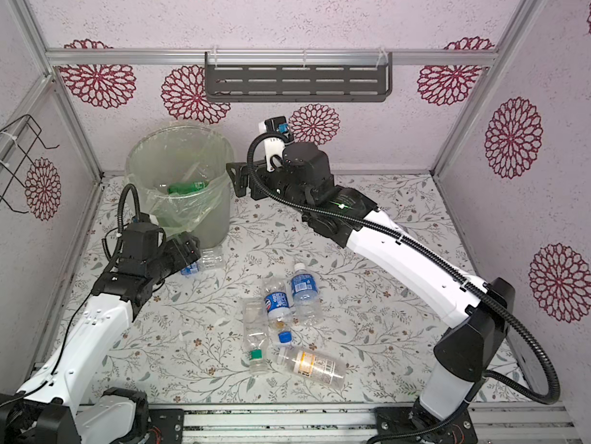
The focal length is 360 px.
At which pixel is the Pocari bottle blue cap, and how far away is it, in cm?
(276, 296), 88.8 cm
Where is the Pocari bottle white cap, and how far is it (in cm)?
(305, 298), 87.8 cm
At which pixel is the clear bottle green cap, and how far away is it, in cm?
(253, 311), 91.4 cm
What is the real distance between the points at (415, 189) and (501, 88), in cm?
36.7
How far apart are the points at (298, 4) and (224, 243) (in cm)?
65.2
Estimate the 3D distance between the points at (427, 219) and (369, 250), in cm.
70.1
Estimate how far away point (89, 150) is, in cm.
117.8
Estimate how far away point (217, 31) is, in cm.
91.3
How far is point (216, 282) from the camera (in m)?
0.977
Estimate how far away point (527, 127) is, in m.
0.887
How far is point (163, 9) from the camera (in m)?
0.872
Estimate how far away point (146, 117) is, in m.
1.109
